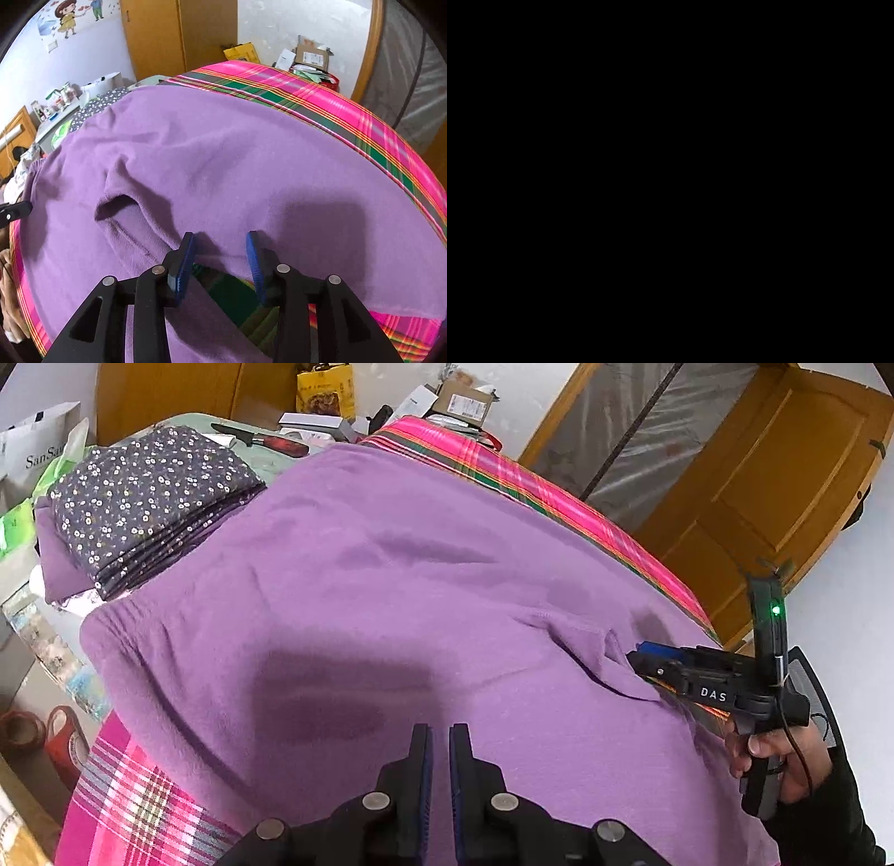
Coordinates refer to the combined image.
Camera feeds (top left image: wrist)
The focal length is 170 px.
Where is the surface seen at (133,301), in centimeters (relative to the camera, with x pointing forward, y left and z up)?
(6.4, 4.4, -5.4)

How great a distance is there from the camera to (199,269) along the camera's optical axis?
0.118 meters

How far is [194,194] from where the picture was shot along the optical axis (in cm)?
14.1

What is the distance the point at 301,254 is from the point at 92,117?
36.9cm

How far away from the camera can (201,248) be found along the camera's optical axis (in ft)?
0.397

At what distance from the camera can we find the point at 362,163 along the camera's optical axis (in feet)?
0.517

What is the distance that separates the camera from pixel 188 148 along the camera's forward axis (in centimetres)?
16.8

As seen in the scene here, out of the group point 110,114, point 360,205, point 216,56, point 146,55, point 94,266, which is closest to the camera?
point 94,266

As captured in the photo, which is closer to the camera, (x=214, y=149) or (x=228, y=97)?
(x=214, y=149)

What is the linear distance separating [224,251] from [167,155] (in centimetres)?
10.6

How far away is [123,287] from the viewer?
6.6 centimetres

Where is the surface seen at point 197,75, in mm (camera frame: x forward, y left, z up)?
(322, 58, 262)

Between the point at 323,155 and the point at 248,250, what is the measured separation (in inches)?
5.39

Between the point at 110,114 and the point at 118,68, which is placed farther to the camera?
the point at 118,68

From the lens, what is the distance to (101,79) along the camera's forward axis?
98.1cm

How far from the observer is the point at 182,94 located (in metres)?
0.239

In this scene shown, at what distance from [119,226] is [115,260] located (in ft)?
0.093

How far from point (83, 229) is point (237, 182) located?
0.519 ft

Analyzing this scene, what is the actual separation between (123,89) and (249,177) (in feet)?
1.887

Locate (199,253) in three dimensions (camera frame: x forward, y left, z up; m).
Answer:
(0.119, 0.017, -0.045)

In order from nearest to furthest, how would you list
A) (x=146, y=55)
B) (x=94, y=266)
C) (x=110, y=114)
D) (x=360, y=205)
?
(x=94, y=266) → (x=360, y=205) → (x=110, y=114) → (x=146, y=55)

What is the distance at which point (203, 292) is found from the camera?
0.103m

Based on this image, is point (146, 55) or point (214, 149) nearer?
point (214, 149)
